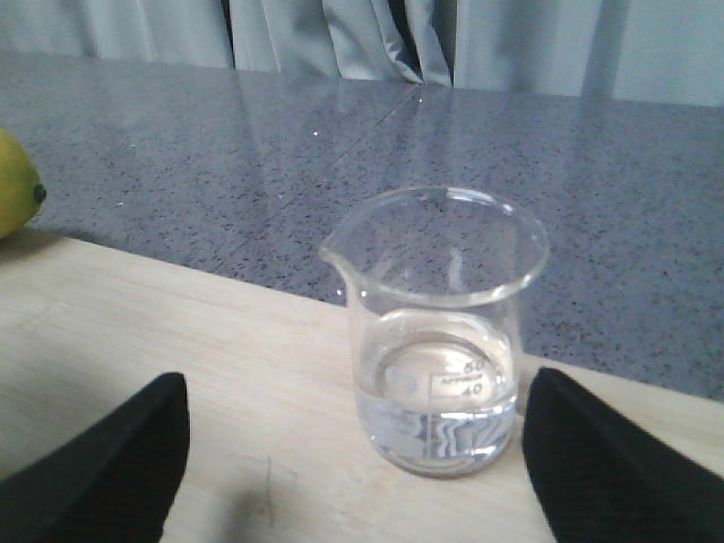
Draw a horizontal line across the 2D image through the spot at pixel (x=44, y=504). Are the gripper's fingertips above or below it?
above
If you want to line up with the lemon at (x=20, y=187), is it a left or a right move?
left
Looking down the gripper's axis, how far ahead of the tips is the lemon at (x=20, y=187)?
13.4 centimeters
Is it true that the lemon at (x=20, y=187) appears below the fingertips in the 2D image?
no
